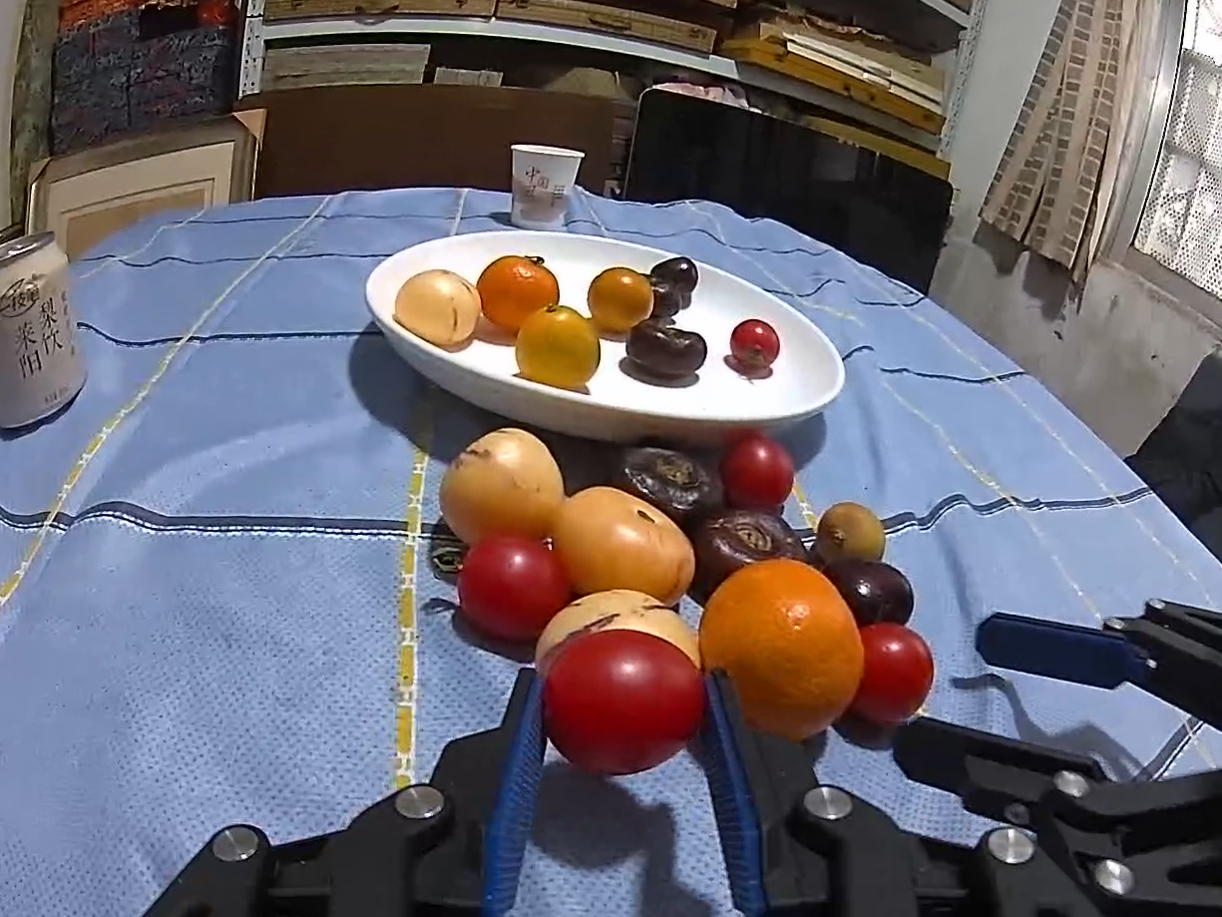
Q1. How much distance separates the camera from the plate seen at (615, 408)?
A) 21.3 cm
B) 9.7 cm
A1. A

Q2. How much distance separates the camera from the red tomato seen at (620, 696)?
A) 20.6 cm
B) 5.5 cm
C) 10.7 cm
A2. C

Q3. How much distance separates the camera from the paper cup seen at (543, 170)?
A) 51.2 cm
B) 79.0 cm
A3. A

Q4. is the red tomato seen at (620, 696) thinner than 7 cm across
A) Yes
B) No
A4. A

